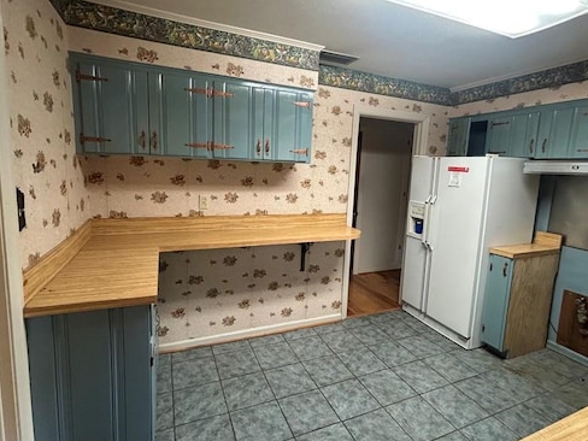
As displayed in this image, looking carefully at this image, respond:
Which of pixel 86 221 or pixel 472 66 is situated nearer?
pixel 86 221

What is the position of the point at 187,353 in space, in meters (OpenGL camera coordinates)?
(-0.86, -1.07, -2.53)

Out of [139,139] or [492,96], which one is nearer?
[139,139]

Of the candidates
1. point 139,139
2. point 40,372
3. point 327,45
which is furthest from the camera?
point 327,45

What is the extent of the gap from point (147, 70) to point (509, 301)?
3.19 m

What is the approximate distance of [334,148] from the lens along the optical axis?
2.84 meters

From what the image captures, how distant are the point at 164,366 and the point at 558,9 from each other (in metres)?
3.34

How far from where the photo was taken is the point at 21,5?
4.02ft

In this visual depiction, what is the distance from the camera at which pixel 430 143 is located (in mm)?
3352

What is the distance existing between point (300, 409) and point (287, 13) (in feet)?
8.27

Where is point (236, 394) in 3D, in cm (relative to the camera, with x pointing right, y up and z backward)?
(-38, -116, -210)

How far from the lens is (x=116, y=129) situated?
75.3 inches

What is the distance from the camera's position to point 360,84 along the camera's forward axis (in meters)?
2.89

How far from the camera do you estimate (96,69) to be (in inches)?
72.2

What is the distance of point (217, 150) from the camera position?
2.14 m

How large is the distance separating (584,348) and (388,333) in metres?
1.58

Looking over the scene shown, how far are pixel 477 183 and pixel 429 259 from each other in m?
0.88

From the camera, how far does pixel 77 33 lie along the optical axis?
1865mm

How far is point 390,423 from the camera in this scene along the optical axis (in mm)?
1903

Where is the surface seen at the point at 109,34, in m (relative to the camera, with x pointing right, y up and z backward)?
(-1.18, 1.19, -1.94)

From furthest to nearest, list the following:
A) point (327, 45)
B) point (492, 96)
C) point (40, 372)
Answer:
point (492, 96), point (327, 45), point (40, 372)

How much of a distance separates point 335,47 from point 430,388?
2670 mm

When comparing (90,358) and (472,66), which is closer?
(90,358)
